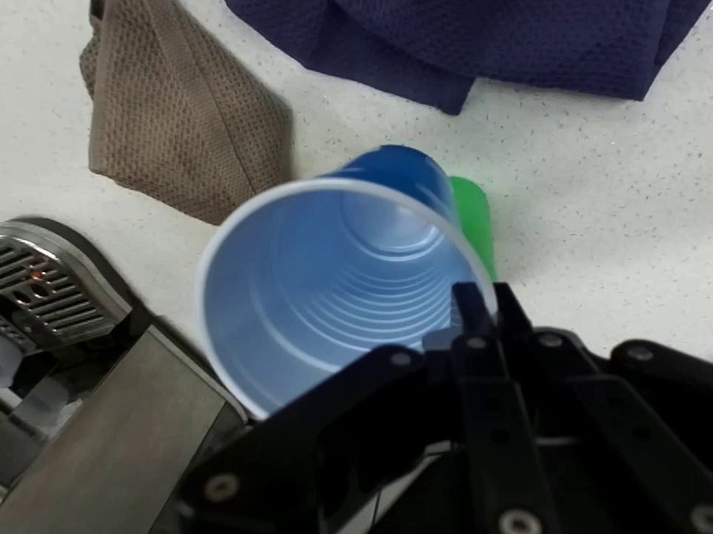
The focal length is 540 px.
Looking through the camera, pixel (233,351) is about 18.6 centimetres away.
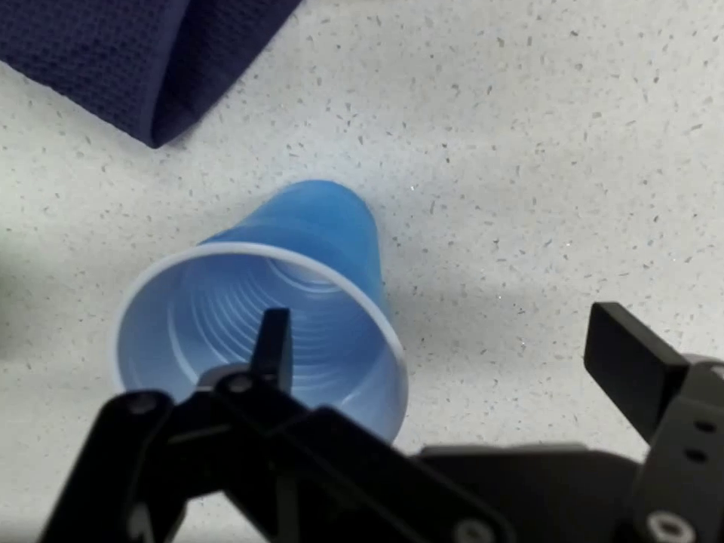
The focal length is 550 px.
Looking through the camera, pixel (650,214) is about 25.9 centimetres away.
